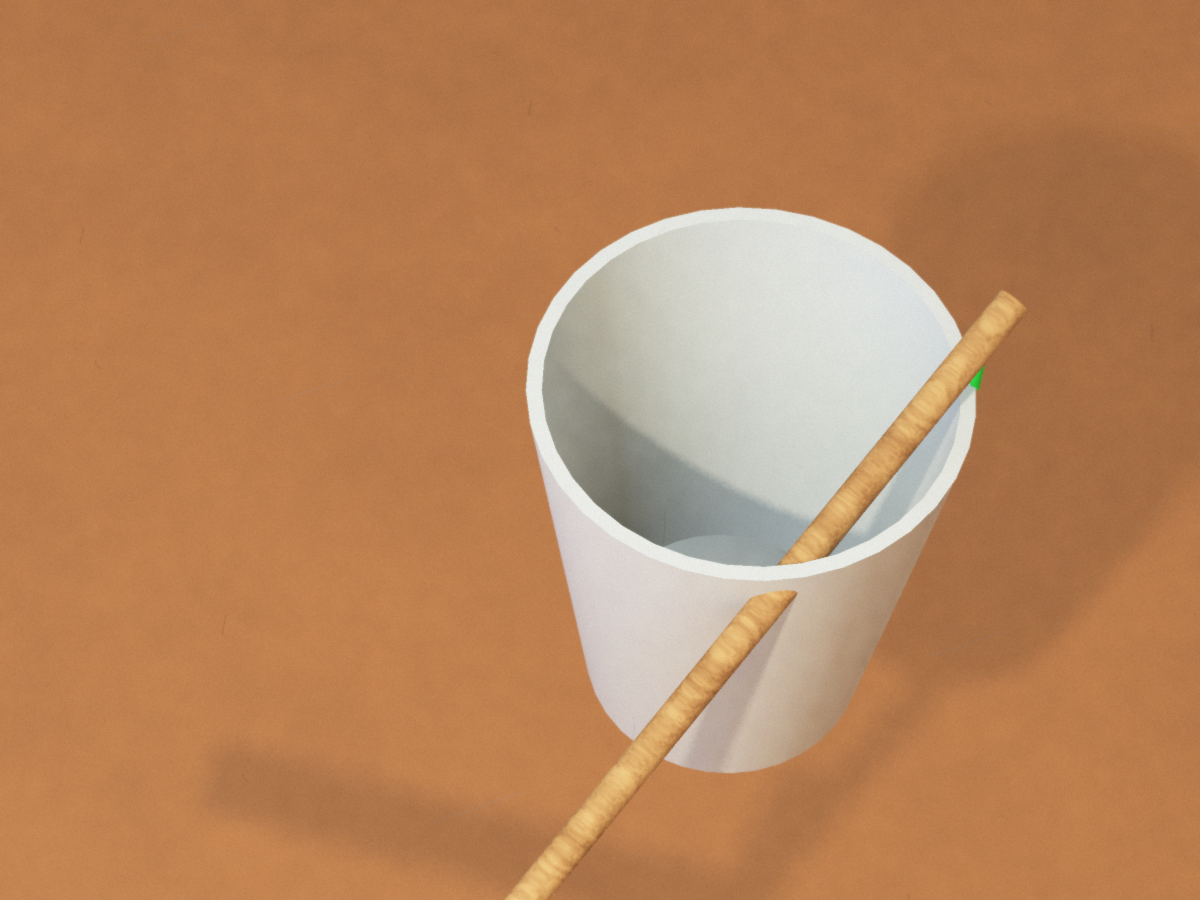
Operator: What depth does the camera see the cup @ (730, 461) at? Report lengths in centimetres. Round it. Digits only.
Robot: 67
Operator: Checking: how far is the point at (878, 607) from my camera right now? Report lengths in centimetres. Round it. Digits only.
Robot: 61
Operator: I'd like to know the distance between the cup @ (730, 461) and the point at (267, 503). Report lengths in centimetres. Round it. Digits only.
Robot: 42
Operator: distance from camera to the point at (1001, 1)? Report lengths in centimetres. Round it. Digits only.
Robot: 120
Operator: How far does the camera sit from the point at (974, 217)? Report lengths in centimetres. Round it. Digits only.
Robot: 115
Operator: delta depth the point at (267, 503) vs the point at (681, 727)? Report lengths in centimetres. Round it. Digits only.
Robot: 50
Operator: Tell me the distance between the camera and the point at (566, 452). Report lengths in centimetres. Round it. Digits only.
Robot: 63
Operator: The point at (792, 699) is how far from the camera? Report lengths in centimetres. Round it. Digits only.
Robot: 63
